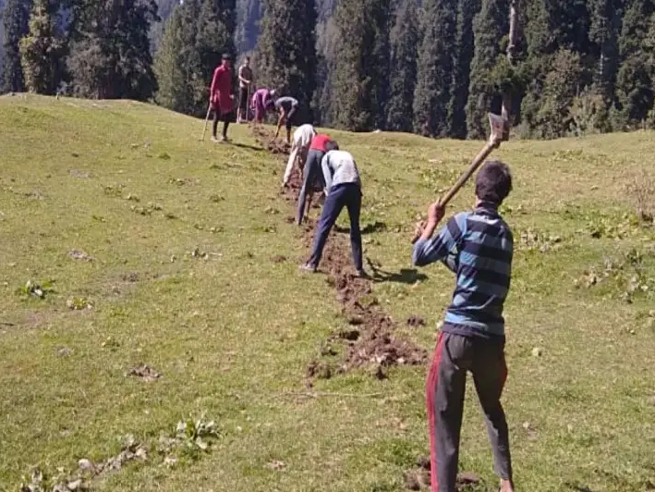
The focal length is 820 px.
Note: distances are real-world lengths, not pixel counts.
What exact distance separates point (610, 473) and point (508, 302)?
612 cm

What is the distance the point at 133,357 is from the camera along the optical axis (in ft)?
34.2

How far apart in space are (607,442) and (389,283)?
6.44 meters

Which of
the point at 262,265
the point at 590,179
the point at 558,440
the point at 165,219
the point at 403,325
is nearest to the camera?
the point at 558,440

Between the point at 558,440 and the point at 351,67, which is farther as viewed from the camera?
the point at 351,67

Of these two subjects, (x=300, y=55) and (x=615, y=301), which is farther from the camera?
(x=300, y=55)

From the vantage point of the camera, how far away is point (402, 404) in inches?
359

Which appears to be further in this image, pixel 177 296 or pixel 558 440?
pixel 177 296

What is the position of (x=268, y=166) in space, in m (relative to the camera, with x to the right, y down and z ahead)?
(-1.86, -2.48, 25.54)

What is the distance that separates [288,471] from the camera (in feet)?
24.6

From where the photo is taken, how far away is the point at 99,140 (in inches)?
1062

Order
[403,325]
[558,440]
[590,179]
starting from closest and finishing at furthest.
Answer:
[558,440], [403,325], [590,179]

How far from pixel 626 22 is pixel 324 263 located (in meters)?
73.7

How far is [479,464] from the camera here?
7.71 metres

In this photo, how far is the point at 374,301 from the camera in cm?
1331

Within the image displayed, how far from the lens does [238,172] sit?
79.6 ft

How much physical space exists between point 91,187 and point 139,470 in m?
14.9

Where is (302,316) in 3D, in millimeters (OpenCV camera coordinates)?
(-376, 1063, 12268)

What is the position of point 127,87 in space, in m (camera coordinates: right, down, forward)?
(-16.41, -13.03, 66.67)

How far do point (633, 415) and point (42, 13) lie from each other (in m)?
59.8

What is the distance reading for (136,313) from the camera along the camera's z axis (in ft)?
40.1

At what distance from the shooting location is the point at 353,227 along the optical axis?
1427cm

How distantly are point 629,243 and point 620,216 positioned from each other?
3.05 m
